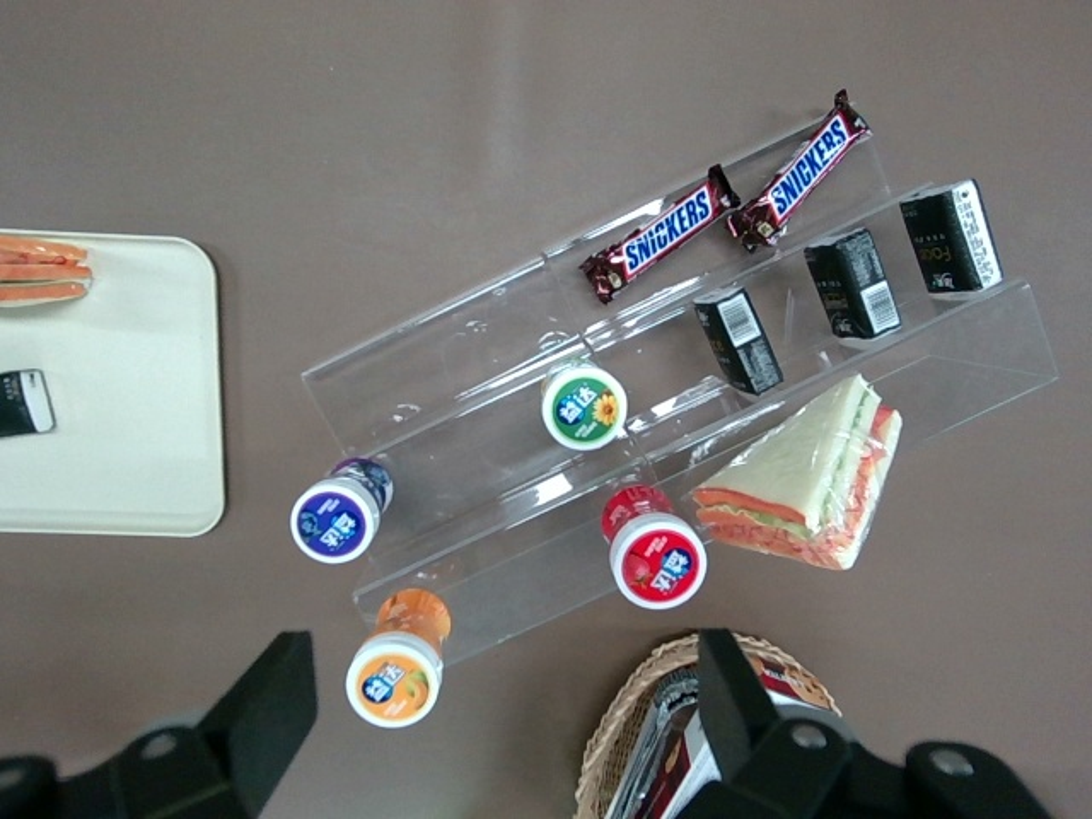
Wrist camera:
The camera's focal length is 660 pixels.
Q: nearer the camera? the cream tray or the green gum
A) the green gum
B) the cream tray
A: A
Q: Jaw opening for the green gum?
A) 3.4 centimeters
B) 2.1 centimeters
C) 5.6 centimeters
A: C
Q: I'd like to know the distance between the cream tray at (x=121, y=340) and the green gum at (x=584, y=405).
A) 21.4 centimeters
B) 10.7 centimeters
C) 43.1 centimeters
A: C
